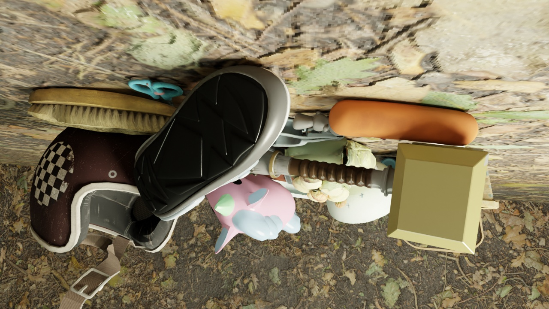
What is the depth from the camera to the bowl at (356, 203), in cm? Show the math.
Edges: (326, 202), (389, 210)
Real size parallel to the image plane ~ 12.7 cm
Apparent size = sqrt((389 - 326)**2 + (210 - 202)**2) = 64 px
Focal length ~ 390 px
Depth = focal length * real size / apparent size = 390 * 12.7 / 64 = 77.4 cm
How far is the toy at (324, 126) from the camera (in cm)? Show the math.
Edges: (292, 125), (361, 136)
Real size parallel to the image plane ~ 8.6 cm
Apparent size = sqrt((361 - 292)**2 + (136 - 125)**2) = 70 px
Depth = focal length * real size / apparent size = 390 * 8.6 / 70 = 47.9 cm
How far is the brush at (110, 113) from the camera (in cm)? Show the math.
Edges: (28, 102), (168, 119)
Real size parallel to the image plane ~ 16.9 cm
Apparent size = sqrt((168 - 28)**2 + (119 - 102)**2) = 141 px
Depth = focal length * real size / apparent size = 390 * 16.9 / 141 = 46.7 cm
